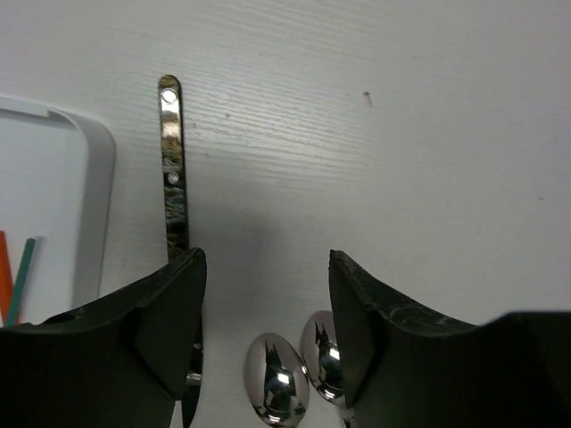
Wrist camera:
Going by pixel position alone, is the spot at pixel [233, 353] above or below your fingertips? Below.
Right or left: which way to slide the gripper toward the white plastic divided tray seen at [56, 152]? Left.
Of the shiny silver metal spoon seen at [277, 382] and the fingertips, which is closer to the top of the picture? The fingertips.
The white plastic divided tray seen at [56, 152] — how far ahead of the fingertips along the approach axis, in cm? 7.2 centimeters.
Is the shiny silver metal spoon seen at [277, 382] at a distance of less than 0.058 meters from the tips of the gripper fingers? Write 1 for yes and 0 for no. 0
